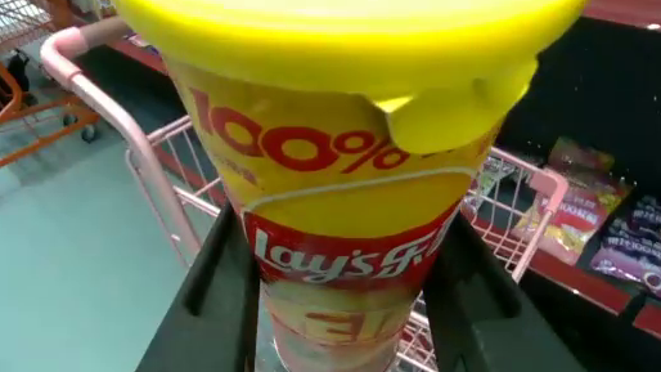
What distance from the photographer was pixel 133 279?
51.86 inches

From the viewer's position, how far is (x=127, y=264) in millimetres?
1364

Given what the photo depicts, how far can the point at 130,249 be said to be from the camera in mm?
1408

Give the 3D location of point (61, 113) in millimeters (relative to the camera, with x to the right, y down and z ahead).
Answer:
(-1365, -365, 2048)

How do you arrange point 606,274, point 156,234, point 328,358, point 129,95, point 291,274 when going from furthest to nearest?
point 129,95 → point 156,234 → point 606,274 → point 328,358 → point 291,274

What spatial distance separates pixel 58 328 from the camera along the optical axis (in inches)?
47.11

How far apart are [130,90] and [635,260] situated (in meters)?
2.149

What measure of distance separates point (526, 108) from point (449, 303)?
977 mm

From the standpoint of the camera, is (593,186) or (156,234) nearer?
(593,186)

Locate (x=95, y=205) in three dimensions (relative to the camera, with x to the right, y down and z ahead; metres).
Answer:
(-0.910, 0.075, 1.562)

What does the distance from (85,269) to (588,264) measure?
4.656ft

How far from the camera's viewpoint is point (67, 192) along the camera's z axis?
161.8cm

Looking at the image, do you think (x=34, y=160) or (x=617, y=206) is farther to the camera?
(x=34, y=160)

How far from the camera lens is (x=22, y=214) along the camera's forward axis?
1.542 meters

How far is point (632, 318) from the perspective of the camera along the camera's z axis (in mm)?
680

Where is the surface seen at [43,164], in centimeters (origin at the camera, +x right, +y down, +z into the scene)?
(-125.0, -9.6, 174.2)

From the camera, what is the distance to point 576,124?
90.2 cm

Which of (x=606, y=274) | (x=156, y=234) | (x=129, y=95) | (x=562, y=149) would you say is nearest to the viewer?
(x=606, y=274)

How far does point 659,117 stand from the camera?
801 millimetres

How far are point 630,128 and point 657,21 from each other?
1.339 ft

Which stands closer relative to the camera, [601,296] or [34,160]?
[601,296]

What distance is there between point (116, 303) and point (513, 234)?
45.40 inches

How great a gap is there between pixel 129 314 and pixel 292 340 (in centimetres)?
133.7
